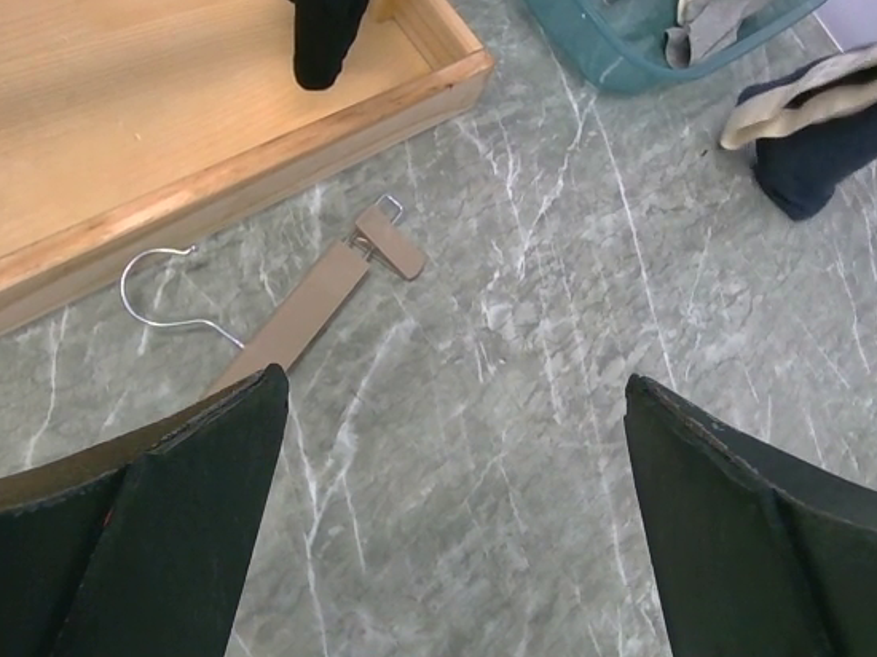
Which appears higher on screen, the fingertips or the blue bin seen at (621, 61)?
The blue bin seen at (621, 61)
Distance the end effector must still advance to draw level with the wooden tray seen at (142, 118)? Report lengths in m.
0.275 meters
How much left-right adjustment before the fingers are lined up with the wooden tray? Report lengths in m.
Left: 0.220 meters
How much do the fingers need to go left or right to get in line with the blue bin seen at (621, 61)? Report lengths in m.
Right: 0.114 meters
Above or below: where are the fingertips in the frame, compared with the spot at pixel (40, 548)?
Above
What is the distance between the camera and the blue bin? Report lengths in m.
0.499 meters
